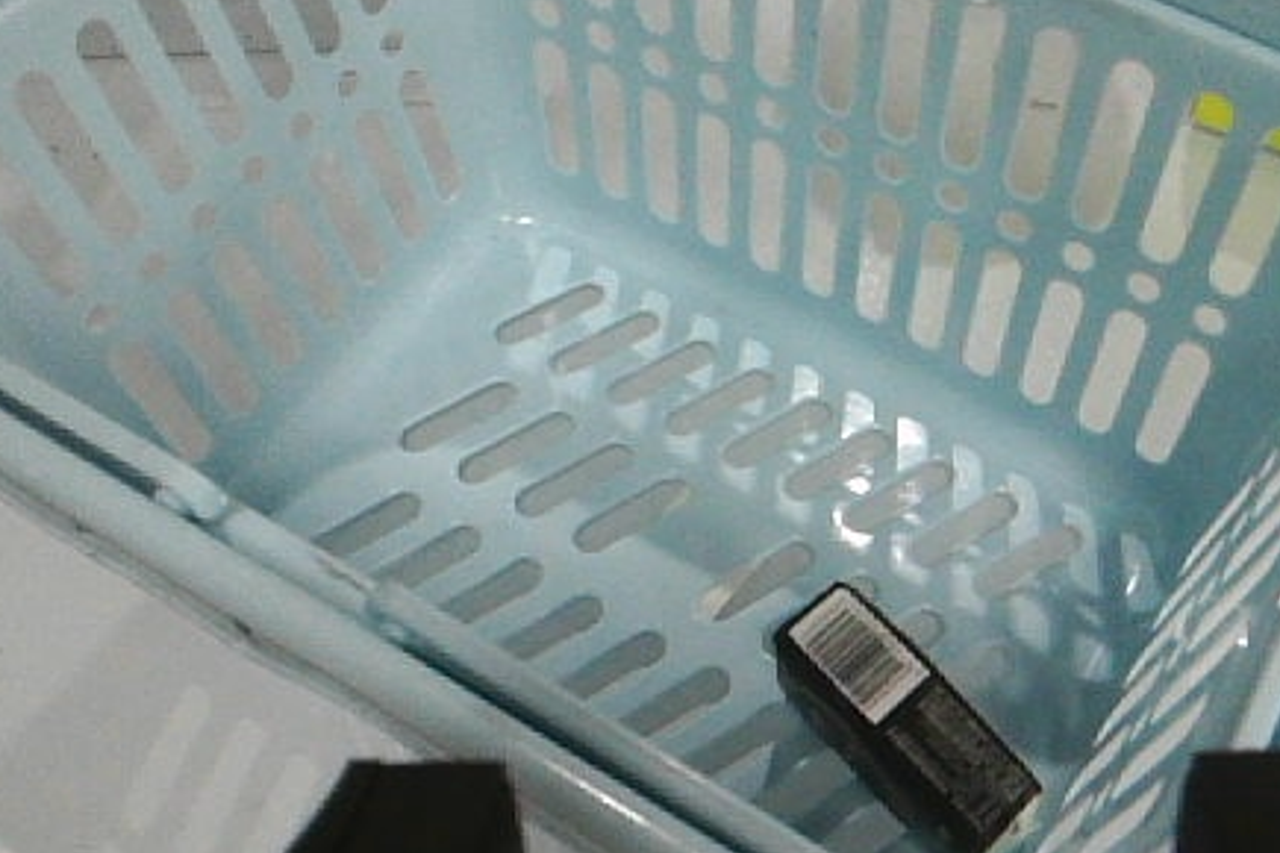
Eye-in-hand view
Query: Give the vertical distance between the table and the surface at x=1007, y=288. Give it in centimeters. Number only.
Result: 6.8
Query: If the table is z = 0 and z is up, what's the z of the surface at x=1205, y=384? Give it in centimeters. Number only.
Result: 7.0
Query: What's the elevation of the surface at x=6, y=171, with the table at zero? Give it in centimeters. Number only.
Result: 14.4
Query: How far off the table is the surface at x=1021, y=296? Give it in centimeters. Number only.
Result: 6.8
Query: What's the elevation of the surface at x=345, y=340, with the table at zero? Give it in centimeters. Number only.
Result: 2.1
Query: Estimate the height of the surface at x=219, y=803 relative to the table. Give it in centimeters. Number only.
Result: 0.0
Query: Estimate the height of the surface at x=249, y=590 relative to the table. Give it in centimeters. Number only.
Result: 18.8
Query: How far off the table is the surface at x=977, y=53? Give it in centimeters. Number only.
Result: 13.8
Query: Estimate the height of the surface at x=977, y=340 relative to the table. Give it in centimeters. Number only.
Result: 4.2
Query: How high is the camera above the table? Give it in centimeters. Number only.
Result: 39.3
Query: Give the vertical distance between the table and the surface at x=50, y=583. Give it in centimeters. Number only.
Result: 0.0
